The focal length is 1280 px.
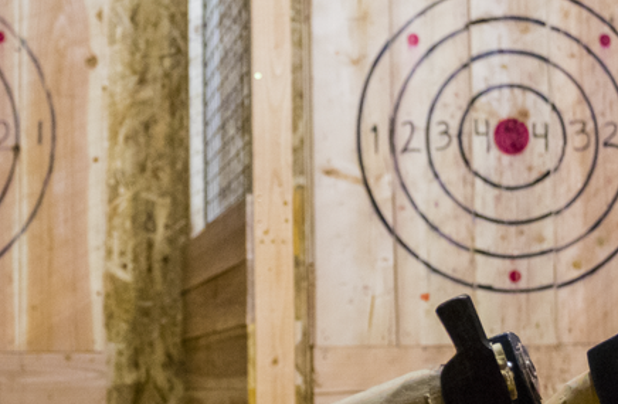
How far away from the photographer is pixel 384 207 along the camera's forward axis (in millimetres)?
3233

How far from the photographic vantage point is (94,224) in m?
3.26

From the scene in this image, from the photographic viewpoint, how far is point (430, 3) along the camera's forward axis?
10.8 feet

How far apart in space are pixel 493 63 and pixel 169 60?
84 centimetres

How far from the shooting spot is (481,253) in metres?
3.23

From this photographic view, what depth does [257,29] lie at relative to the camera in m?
2.33

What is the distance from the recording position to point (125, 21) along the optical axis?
3331 mm

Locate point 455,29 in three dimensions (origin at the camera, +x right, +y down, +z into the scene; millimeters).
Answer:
(376, -443, 3299)

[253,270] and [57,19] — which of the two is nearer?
[253,270]

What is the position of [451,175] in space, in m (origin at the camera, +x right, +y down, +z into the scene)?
(0.36, -0.07, 3.26)

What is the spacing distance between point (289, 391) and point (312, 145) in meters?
1.13

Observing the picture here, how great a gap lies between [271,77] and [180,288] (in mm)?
1076

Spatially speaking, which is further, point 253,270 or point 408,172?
point 408,172

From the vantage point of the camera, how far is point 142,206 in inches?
129

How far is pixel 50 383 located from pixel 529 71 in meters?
1.45

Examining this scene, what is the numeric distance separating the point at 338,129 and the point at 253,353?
1096mm

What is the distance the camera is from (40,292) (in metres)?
3.21

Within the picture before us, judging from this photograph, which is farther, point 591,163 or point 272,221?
point 591,163

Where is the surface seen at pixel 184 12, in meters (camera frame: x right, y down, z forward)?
(-0.32, -0.49, 3.34)

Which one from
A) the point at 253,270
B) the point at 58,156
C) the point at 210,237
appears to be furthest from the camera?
the point at 58,156

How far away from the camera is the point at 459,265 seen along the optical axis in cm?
322

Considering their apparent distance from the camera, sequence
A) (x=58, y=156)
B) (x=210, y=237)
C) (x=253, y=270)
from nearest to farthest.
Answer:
1. (x=253, y=270)
2. (x=210, y=237)
3. (x=58, y=156)

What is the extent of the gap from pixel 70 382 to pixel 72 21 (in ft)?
3.01
